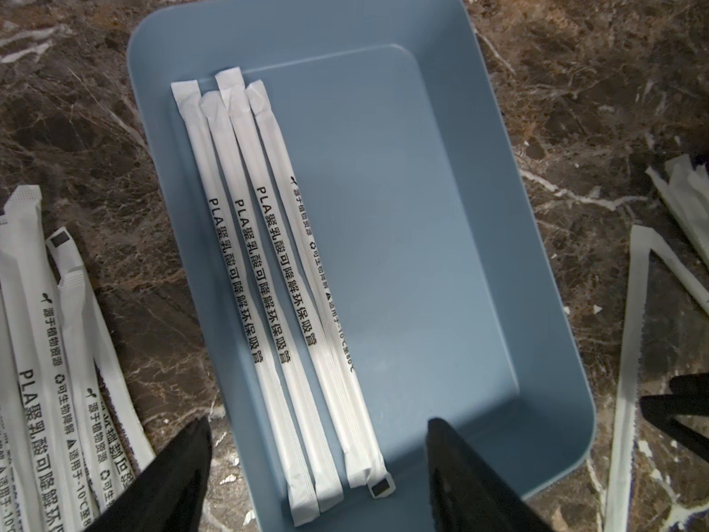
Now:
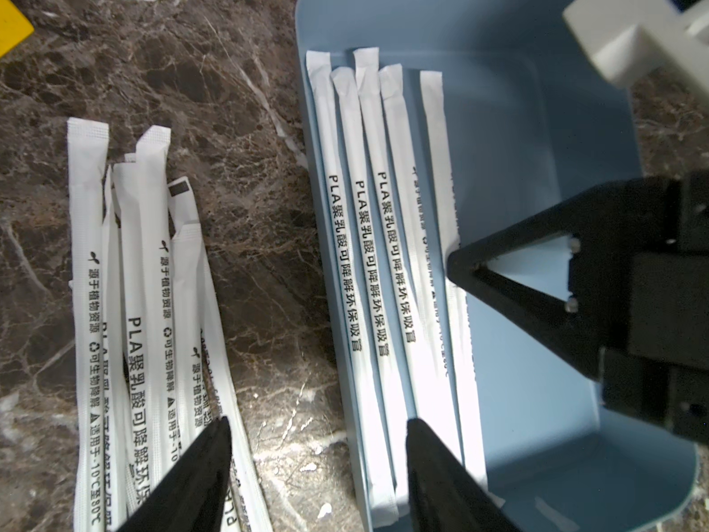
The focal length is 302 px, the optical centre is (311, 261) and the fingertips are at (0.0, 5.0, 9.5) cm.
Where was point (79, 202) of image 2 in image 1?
out of view
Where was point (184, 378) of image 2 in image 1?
[84, 419]
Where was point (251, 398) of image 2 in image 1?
[161, 424]
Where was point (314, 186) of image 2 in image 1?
[196, 213]
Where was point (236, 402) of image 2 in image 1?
[143, 431]
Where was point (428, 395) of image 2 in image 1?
[337, 392]
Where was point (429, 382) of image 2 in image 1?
[336, 379]
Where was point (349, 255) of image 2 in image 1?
[239, 272]
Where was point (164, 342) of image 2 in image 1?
[57, 389]
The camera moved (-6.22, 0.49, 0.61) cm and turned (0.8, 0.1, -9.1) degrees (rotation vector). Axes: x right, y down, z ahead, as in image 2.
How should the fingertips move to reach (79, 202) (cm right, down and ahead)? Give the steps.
In image 1: out of view, so can't triangulate
Estimated depth ~ 13.4 cm
Right of the camera ~ -10.3 cm
Down from the camera ~ -2.4 cm
From the fingertips = (right, down, depth) - fingertips = (-10.3, -2.4, 13.4) - (0.0, 5.0, 9.5) = (-10.3, -7.4, 3.9) cm
Would the fingertips close on that exact spot? no
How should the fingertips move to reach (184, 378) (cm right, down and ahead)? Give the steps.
In image 1: (84, 419)
Lens distortion: small
Without the rotation = (84, 419) rotated by (-0.8, -0.1, 9.1) degrees = (59, 386)
Parallax in x = 59 - 184 = -125 px
Pixels from centre = 59 - 311 = -252 px
Depth = (focal length * move right - pixels from centre * move ahead) / parallax = (302 * (-6.22) - (-252) * 0.61) / (-125) = (-1878.44 - (-153.72)) / (-125) = -1724.72 / (-125) = 13.8 cm
Right of the camera ~ -5.8 cm
Down from the camera ~ 5.0 cm
From the fingertips = (right, down, depth) - fingertips = (-5.8, 5.0, 13.8) - (0.0, 5.0, 9.5) = (-5.8, 0.0, 4.3) cm
Would the fingertips close on that exact spot? no
